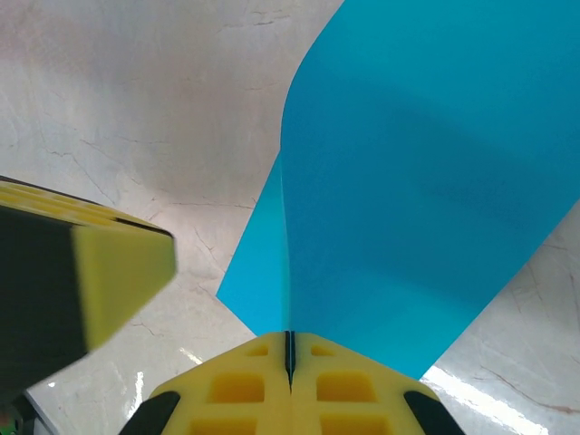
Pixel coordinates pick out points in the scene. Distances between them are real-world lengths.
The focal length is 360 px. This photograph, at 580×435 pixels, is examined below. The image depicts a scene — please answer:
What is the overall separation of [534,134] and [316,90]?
0.248ft

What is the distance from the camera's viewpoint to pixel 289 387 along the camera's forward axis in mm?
65

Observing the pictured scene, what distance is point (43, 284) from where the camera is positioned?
3.54 inches

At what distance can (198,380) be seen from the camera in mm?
67

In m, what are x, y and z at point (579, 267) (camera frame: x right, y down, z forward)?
(0.085, 0.014, 0.102)

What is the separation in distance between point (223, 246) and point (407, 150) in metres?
0.098

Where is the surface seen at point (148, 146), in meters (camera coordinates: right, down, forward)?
(-0.078, -0.041, 0.201)

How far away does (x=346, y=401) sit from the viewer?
7.2cm

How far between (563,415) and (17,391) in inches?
6.12

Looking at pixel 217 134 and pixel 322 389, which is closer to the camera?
pixel 322 389

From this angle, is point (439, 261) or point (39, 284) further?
point (439, 261)

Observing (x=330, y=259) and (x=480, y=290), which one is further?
(x=330, y=259)

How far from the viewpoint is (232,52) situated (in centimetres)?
16.2

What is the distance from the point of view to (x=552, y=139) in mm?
101

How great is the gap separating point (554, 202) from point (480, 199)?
0.019 m

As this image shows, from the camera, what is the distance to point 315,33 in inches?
5.47

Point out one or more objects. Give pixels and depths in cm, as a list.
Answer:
- paper (409, 180): 12.3 cm

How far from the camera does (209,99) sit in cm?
17.2
